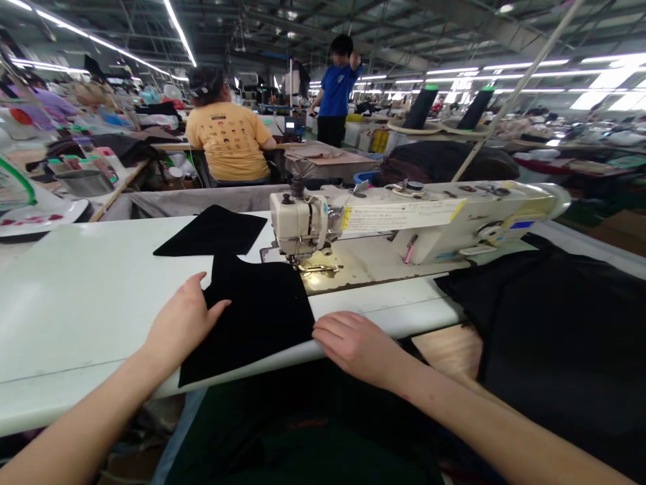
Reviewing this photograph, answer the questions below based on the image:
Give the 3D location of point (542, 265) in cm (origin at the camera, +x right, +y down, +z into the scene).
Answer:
(43.1, 6.1, 44.5)

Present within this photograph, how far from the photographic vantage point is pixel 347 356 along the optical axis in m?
0.26

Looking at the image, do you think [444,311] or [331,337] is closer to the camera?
[331,337]

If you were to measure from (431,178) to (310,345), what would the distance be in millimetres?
911

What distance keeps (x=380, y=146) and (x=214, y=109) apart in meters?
4.10

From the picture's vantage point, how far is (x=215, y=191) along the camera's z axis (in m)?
0.92

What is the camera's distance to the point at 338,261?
48.3 centimetres

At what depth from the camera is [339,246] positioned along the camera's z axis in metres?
0.54

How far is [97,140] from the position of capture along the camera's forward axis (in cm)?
99.0

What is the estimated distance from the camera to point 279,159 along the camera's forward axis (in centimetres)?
200.0

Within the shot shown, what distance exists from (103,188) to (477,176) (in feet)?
5.09

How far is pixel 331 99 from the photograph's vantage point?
2.45 meters

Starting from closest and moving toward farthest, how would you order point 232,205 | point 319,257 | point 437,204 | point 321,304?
1. point 437,204
2. point 321,304
3. point 319,257
4. point 232,205

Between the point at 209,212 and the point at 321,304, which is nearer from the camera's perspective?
the point at 321,304

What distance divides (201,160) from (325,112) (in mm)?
1795

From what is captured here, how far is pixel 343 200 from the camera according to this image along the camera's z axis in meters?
0.30

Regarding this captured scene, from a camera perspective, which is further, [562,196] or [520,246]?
[520,246]

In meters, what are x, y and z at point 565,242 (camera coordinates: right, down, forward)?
(1.258, -0.003, 1.180)

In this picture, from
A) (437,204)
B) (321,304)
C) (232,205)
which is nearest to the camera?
(437,204)

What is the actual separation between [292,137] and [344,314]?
1.93 meters

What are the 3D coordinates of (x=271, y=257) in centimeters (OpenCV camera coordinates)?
(-11.8, 4.6, 46.5)

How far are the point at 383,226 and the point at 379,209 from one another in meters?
0.05

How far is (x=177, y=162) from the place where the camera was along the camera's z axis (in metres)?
1.43
